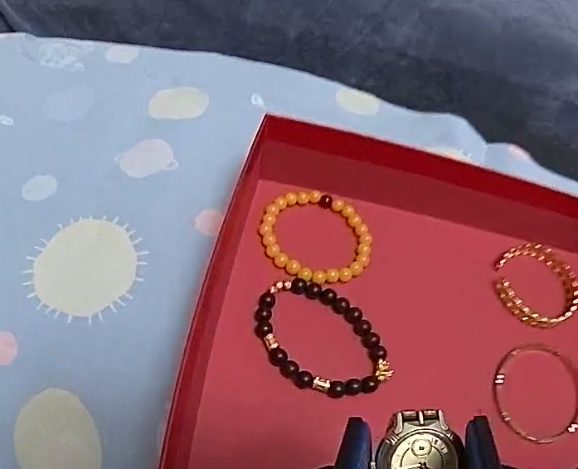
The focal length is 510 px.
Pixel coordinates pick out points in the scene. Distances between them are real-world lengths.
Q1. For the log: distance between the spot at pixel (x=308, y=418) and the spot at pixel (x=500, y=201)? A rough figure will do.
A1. Roughly 172 mm in a straight line.

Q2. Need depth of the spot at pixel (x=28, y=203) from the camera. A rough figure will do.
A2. I'd estimate 281 mm.

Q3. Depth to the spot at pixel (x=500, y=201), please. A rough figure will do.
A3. Approximately 288 mm.

